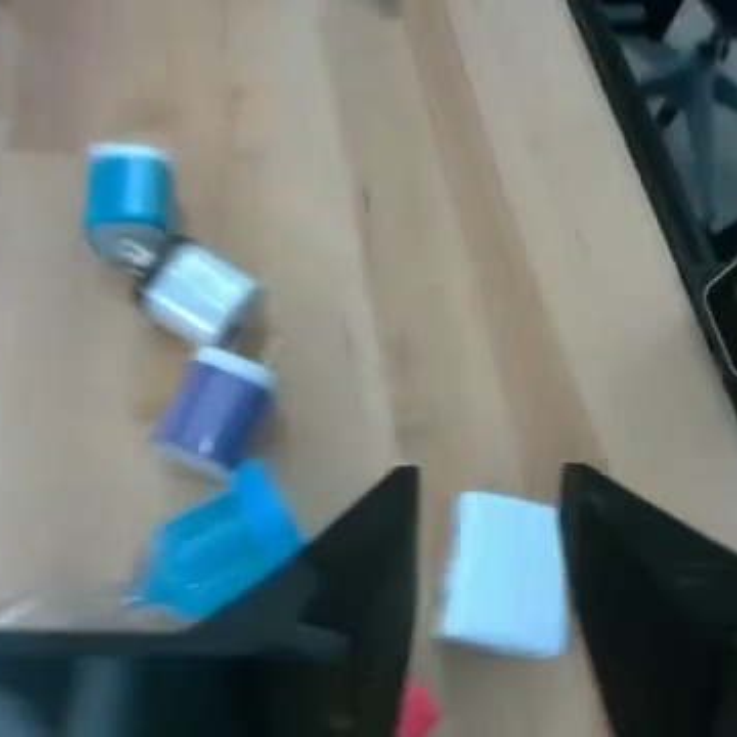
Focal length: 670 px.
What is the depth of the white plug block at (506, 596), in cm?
20.2
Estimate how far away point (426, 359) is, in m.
0.261
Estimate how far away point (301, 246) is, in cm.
27.3
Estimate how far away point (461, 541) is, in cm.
20.9
